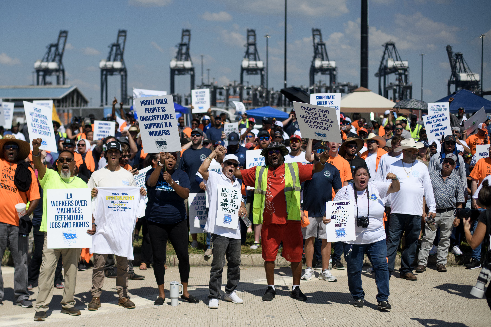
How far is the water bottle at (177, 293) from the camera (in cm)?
580.9
